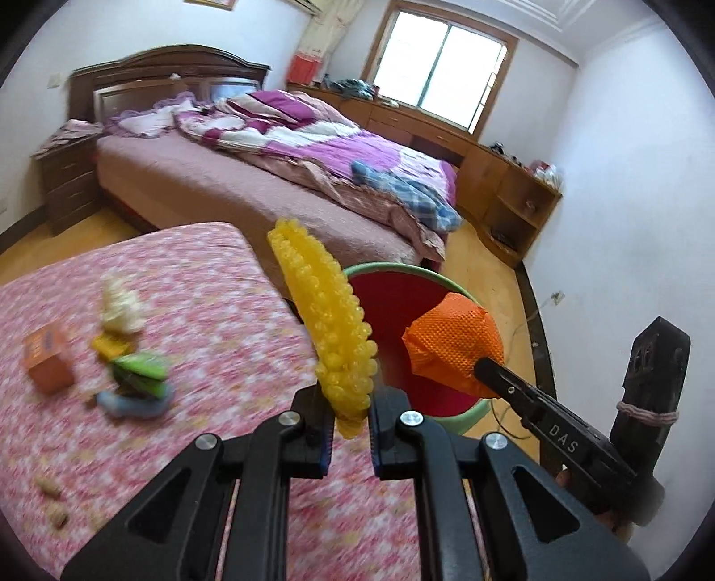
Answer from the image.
Which lies at a shorter distance from the camera: the spot at (488,132) or the spot at (293,429)?
A. the spot at (293,429)
B. the spot at (488,132)
Answer: A
Need to know the nearer one: the spot at (535,379) or the spot at (132,361).
A. the spot at (535,379)
B. the spot at (132,361)
Answer: B
Quick one: depth of the spot at (263,142)?
A. 57.8cm
B. 142.0cm
C. 90.6cm
D. 36.8cm
Answer: C
